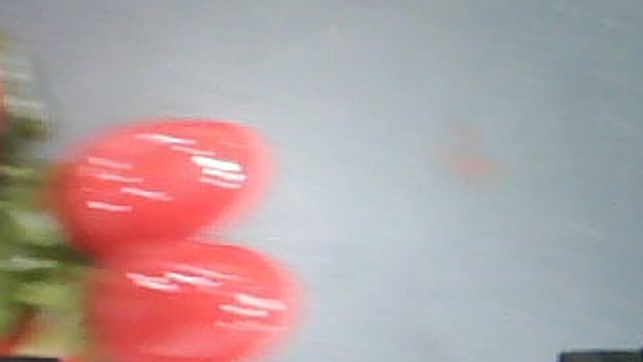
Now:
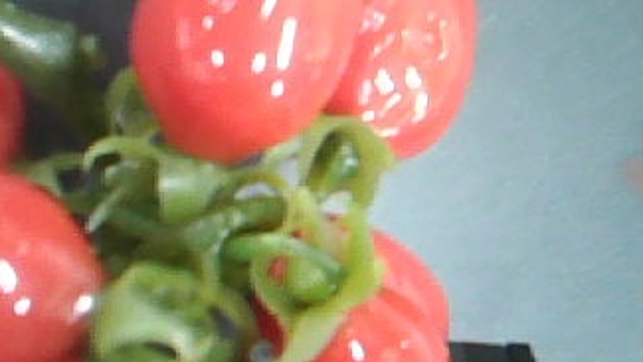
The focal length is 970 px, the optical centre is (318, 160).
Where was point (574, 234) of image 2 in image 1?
[402, 218]
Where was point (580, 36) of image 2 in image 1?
[387, 58]
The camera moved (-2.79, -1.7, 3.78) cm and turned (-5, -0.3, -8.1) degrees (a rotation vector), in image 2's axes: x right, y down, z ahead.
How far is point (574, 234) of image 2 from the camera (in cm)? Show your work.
Match in image 1: (402, 218)
Lens distortion: small
With the camera's turn undone = (402, 218) rotated by (5, 0.3, 8.1) degrees = (404, 145)
Parallax in x = 404 - 574 = -170 px
Pixels from centre = 404 - 318 = 86 px
Depth = (focal length * move right - pixels from centre * move ahead) / parallax = (970 * (-2.79) - 86 * 3.78) / (-170) = (-2706.3 - 325.08) / (-170) = -3031.38 / (-170) = 17.8 cm
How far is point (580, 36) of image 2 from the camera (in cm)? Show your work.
Match in image 1: (387, 58)
Lens distortion: small
With the camera's turn undone = (387, 58) rotated by (5, 0.3, 8.1) degrees = (413, -17)
Parallax in x = 413 - 580 = -167 px
Pixels from centre = 413 - 318 = 95 px
Depth = (focal length * move right - pixels from centre * move ahead) / parallax = (970 * (-2.79) - 95 * 3.78) / (-167) = (-2706.3 - 359.1) / (-167) = -3065.4 / (-167) = 18.4 cm
